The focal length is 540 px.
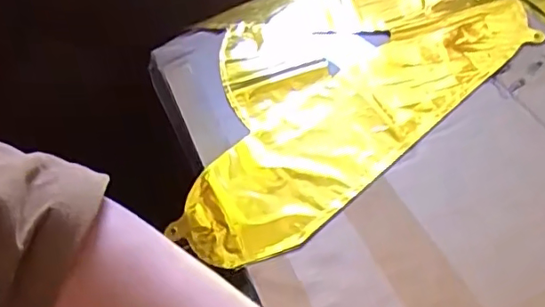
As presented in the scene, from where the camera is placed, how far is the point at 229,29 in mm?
570

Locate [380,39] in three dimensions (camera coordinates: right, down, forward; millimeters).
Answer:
(105, -109, 516)

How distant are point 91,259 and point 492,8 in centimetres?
44.2

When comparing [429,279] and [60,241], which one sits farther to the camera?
[429,279]

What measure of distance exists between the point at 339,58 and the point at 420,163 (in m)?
0.148

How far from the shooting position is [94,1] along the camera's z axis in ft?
2.011

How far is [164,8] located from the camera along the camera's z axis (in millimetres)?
600

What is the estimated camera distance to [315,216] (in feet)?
1.269

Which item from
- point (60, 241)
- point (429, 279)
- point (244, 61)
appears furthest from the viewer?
point (244, 61)

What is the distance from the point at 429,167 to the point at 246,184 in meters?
0.141

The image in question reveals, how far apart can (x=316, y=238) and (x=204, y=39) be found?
0.958ft

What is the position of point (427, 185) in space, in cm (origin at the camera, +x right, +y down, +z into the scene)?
(11.3, 2.3, 38.5)

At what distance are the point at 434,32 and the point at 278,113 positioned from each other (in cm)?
17.9

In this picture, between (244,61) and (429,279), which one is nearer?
(429,279)

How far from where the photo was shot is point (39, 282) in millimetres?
240

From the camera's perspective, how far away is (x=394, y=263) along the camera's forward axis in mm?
350

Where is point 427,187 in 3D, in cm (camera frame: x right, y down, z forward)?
(11.3, 2.5, 38.4)

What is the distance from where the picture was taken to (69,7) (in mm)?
640

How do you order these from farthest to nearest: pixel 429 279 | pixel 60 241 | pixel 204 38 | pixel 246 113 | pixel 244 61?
pixel 204 38 → pixel 244 61 → pixel 246 113 → pixel 429 279 → pixel 60 241

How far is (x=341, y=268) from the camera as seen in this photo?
1.166 feet

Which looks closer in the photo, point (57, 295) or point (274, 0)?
point (57, 295)

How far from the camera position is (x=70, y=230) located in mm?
243
